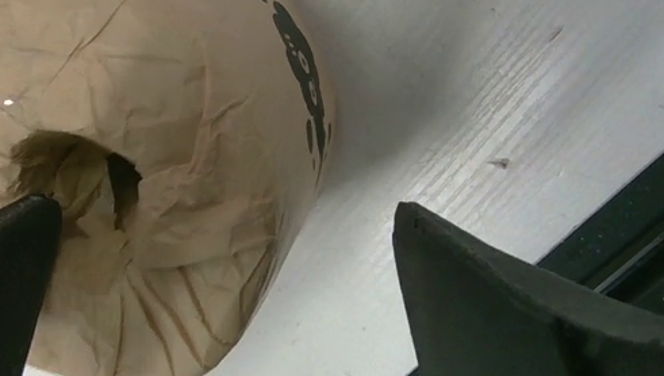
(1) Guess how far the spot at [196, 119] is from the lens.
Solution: 0.119 m
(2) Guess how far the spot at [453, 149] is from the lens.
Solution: 0.234 m
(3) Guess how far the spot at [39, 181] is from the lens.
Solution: 0.141 m
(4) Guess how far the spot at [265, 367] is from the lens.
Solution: 0.282 m
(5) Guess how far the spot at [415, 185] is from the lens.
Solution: 0.241 m
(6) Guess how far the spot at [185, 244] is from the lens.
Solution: 0.126 m
